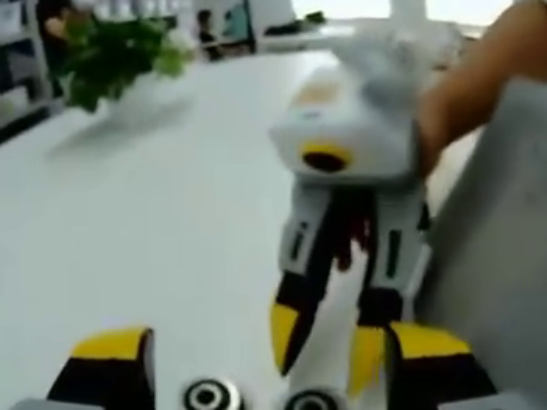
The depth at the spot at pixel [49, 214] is 17.1 in.
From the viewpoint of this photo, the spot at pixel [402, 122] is 6.3 in away.
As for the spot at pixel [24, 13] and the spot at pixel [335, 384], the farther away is the spot at pixel [24, 13].
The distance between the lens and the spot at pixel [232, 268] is 12.4 in.
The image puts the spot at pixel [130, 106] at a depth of 29.1 in.
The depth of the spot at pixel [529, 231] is 7.1 in.
